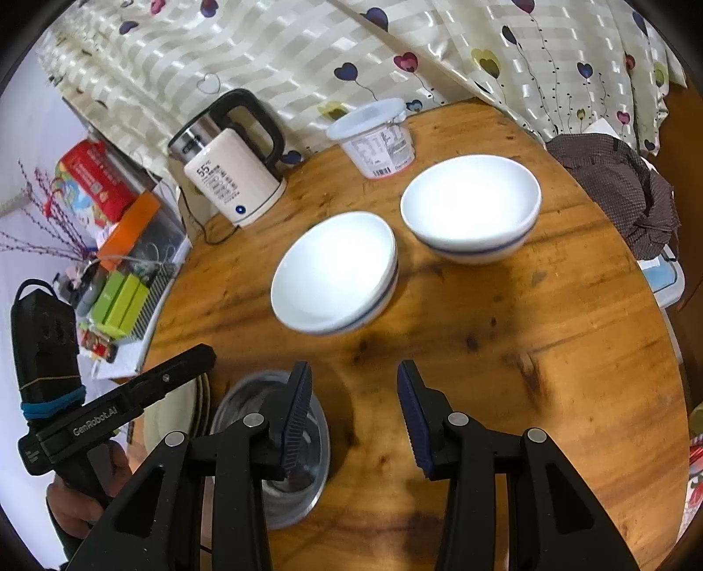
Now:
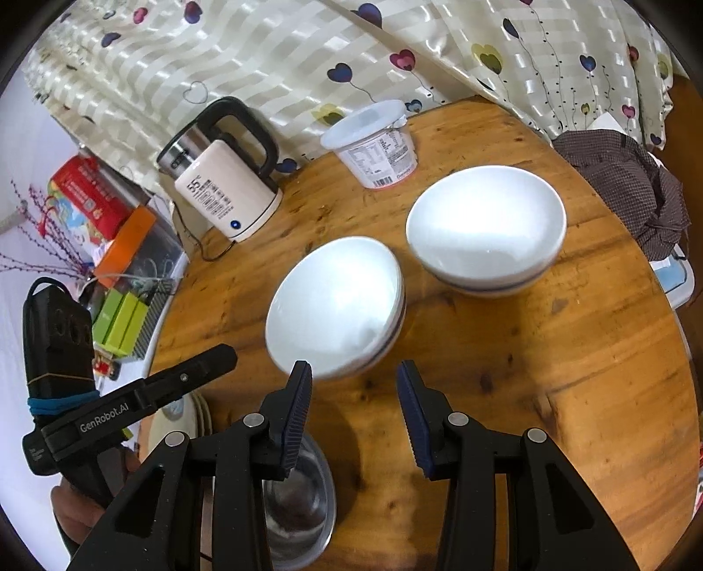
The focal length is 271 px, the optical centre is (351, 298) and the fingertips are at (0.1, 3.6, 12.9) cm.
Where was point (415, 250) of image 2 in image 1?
[408, 222]
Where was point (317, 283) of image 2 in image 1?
[318, 254]
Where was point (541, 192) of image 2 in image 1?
[522, 175]
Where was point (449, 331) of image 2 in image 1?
[437, 298]
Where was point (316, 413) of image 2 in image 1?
[313, 375]
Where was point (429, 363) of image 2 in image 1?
[418, 325]
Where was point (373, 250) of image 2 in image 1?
[370, 222]
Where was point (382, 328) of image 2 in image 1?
[375, 290]
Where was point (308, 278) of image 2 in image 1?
[309, 250]
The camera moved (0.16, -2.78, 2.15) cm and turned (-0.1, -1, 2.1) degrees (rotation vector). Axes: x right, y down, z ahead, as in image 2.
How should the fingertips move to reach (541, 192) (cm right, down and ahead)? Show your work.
Same point in image 1: (522, 175)
Lens distortion: too large to triangulate
Estimated depth ≈ 14.2 cm
Right of the camera ≈ 13.2 cm
Down from the camera ≈ -7.3 cm
From the fingertips = (right, down, depth) - fingertips = (13.2, -7.3, 14.2) - (0.1, 3.6, 12.9) = (13.1, -10.9, 1.3) cm
Between the fingers? no
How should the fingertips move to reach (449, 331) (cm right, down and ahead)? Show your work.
Same point in image 1: (437, 298)
Lens distortion: small
With the camera's turn undone = (437, 298) rotated by (0.1, 1, -2.1) degrees = (442, 294)
Parallax in y = 294 - 331 = -37 px
Pixels from centre = 294 - 298 = -4 px
Depth = (focal length * move down - pixels from centre * move ahead) / parallax = (271 * (-2.78) - (-4) * 2.15) / (-37) = (-753.38 - (-8.6)) / (-37) = -744.78 / (-37) = 20.1 cm
Right of the camera ≈ 7.7 cm
Down from the camera ≈ 2.6 cm
From the fingertips = (right, down, depth) - fingertips = (7.7, 2.6, 20.1) - (0.1, 3.6, 12.9) = (7.6, -1.0, 7.2) cm
Between the fingers? no
